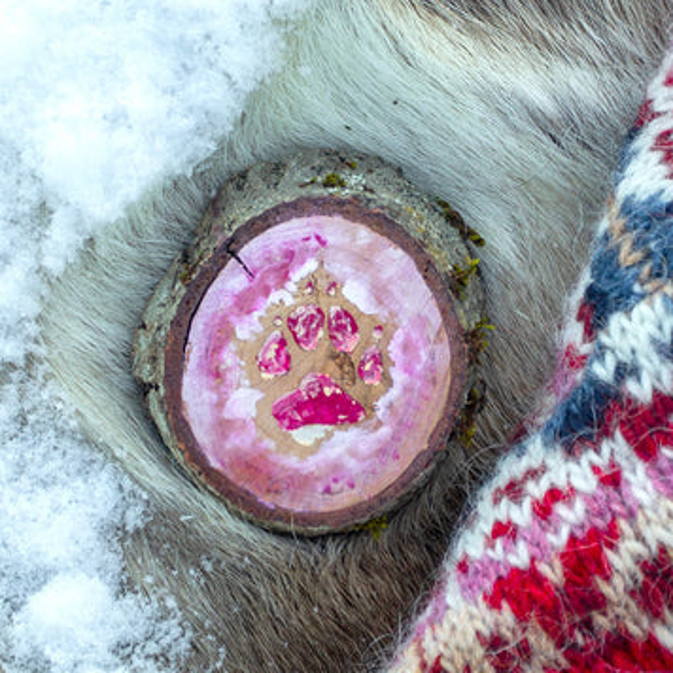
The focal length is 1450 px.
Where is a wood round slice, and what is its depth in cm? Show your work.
Location: (312, 341)
Edge pixels: (256, 518), (373, 159)
Size in the image = sqrt((373 - 256)**2 + (518 - 159)**2) = 378 px
Real size ~ 6.4 cm
Distance = focal length * real size / size in the image = 1450 * 6.4 / 378 = 24.6 cm
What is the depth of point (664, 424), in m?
0.228
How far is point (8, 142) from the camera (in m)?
0.255
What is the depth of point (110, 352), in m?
0.257
